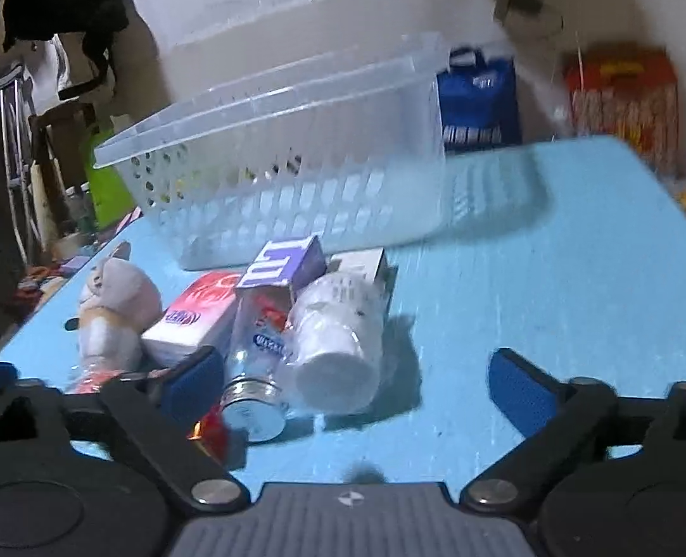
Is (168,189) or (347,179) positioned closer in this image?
(347,179)

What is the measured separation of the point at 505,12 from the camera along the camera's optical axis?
839 millimetres

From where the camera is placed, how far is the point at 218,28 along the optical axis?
3.481 ft

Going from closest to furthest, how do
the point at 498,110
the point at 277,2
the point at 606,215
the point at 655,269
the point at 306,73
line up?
the point at 655,269 < the point at 606,215 < the point at 306,73 < the point at 498,110 < the point at 277,2

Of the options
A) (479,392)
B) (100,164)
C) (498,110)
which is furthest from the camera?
(498,110)

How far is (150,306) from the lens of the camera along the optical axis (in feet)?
0.924

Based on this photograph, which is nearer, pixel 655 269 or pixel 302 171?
pixel 655 269

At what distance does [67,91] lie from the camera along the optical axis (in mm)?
1151

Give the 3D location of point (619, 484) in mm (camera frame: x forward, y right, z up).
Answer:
(53, 38, -29)

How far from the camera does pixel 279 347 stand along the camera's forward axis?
23.0 cm

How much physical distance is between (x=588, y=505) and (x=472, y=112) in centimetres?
90.5

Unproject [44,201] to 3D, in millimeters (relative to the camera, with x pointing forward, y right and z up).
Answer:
(1432, -1071, 253)

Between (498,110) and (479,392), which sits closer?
(479,392)

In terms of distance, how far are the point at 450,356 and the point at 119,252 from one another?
0.220m

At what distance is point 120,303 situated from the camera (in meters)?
0.265

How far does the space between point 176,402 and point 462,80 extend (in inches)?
36.20

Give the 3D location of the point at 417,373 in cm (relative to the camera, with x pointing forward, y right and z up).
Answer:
(22.5, 3.6, -4.6)

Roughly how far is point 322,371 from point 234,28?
3.657ft

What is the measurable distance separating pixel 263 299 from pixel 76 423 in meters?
0.179

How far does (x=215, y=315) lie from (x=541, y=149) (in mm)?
326

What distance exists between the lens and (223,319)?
27.0cm

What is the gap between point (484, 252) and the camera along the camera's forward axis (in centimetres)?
29.3

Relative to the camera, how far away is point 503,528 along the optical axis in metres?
0.051
